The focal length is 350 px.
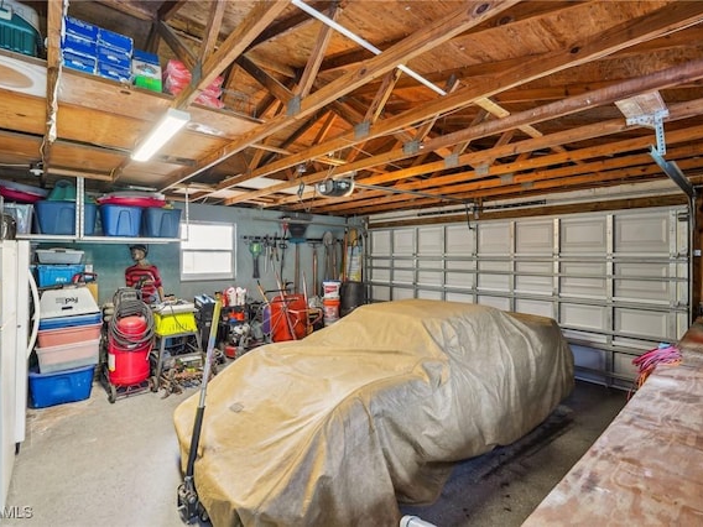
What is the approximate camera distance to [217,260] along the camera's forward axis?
6.25 meters

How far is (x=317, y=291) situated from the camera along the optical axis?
7643 mm

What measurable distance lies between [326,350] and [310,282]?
4.75 m

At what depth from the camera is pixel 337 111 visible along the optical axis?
9.44 ft

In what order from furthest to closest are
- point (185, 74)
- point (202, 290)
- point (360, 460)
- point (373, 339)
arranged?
point (202, 290) → point (373, 339) → point (185, 74) → point (360, 460)

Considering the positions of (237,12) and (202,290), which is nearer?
(237,12)

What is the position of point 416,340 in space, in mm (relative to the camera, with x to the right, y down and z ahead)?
(503, 603, 2731)

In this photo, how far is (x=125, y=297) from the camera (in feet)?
13.8

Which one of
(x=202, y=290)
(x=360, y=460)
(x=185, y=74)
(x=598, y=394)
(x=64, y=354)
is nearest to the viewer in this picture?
(x=360, y=460)

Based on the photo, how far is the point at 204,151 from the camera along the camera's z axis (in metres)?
3.27

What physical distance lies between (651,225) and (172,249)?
269 inches

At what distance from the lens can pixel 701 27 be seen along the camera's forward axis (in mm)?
1724

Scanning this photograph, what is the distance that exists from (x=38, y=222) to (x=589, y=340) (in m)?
7.16

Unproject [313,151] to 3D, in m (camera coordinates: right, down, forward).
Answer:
(-0.33, -0.96, 2.99)

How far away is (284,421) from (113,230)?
3.64 m

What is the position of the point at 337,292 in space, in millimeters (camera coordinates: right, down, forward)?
(-300, 594, 7112)

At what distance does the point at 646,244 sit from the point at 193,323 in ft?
19.3

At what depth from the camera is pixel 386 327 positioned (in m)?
2.98

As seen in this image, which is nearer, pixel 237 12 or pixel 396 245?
pixel 237 12

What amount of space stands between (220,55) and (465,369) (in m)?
2.51

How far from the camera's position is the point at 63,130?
2724mm

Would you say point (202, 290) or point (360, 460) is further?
point (202, 290)

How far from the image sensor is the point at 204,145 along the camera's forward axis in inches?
121
